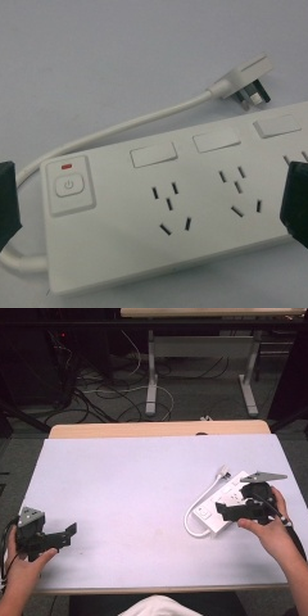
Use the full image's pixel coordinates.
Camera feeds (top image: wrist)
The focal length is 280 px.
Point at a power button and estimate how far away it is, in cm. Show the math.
Position in the image: (69, 186)
Opposite edges: (56, 187), (82, 182)
Apparent size = sqrt((82 - 56)^2 + (187 - 182)^2) = 26 px
Real size: about 1.7 cm
Depth = focal length * real size / apparent size = 280 * 1.7 / 26 = 18.3 cm
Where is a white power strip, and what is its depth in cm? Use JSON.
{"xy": [209, 212], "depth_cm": 16.6}
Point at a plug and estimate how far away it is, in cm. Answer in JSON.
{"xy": [248, 87], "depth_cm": 21.8}
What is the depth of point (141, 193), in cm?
17.4
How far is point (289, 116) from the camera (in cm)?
19.5
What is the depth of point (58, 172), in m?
0.183
